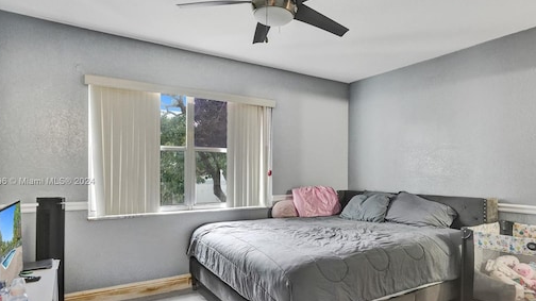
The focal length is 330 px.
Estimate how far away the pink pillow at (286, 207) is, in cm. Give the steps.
Opposite edges: (270, 214), (298, 214)
Physical span: about 34.1 cm
Apparent span = 298 - 270 = 28 px
Depth = focal length * physical span / apparent span = 330 * 34.1 / 28 = 401.9 cm
